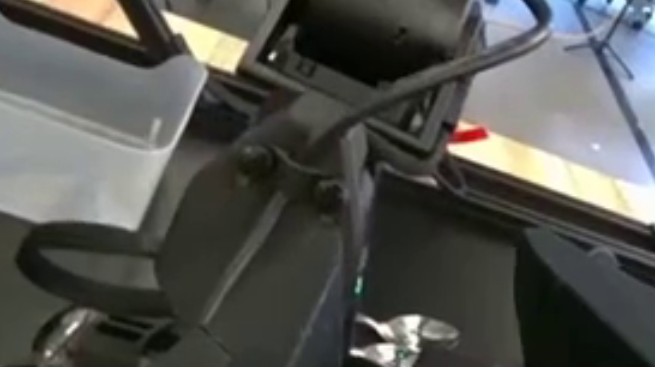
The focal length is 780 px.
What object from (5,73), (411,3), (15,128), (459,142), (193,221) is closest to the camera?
(193,221)

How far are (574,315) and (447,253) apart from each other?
0.558 m

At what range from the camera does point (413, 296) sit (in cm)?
57.3

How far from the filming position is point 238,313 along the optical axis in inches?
3.13

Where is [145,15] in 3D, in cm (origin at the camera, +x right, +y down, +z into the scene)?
(-14.0, -13.1, 60.6)

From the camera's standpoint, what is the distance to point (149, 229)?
0.531 metres

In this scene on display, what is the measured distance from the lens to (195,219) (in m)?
0.230

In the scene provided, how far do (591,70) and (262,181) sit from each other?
3754 mm

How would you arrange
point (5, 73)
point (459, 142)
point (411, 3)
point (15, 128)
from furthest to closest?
point (459, 142) > point (5, 73) > point (15, 128) > point (411, 3)

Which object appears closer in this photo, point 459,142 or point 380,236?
point 380,236

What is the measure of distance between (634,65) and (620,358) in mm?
4292

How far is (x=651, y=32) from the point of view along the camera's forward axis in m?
4.612

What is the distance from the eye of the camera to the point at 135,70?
575 mm

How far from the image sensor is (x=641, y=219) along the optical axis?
31.03 inches

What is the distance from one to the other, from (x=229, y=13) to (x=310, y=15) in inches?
96.61

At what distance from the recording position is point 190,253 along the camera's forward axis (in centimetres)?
23.1

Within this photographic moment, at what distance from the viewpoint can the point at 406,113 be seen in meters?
0.281

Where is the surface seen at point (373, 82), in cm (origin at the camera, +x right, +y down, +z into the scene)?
(1.8, -3.9, 29.7)

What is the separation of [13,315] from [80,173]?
92 millimetres

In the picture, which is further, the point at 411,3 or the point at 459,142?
the point at 459,142

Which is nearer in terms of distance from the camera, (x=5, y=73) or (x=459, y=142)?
(x=5, y=73)

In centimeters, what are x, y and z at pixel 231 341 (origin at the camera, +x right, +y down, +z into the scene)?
(-0.9, 1.4, 7.3)

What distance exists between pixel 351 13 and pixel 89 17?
48.9cm
